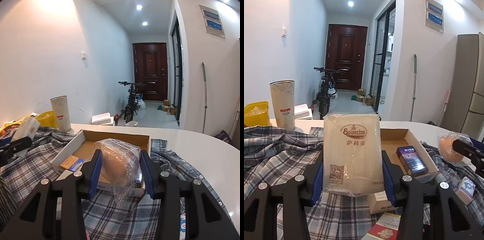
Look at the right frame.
Input: how wide the beige Saizeriya napkin pack located at (353, 150) is?
Output: About 5 centimetres
Input: What is the Euclidean distance between the tall cream cylinder located at (282, 104) and the purple cigarette pack located at (411, 160)?
Output: About 40 centimetres
Input: What depth would a depth sensor at the camera report for the purple cigarette pack located at (411, 160)?
Output: About 29 centimetres
Input: Distance of the beige Saizeriya napkin pack located at (353, 150) relative to the small white box located at (379, 203)?
Output: About 13 centimetres
Input: Need the farther of the beige Saizeriya napkin pack located at (353, 150) and the small white box located at (379, 203) from the camera.
Output: The small white box
